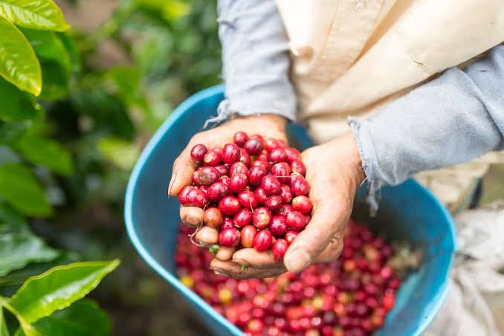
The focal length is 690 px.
width (the pile of coffee cherry seen at (248, 194))	4 in
line length the pile of coffee cherry seen at (248, 194) to the green leaf seen at (59, 288)	7 in
the green leaf seen at (59, 288) depth (from camera)	21 in
the pile of coffee cherry seen at (248, 194) range from camera	23 in
